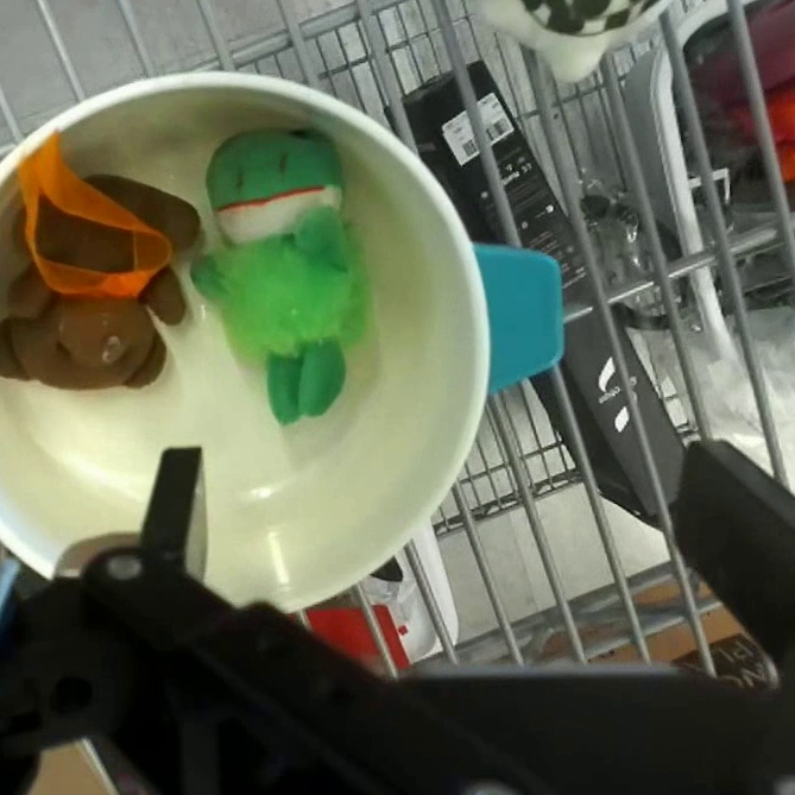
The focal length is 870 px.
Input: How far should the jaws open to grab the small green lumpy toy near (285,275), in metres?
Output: 0.042
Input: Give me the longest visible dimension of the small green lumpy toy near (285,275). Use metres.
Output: 0.072
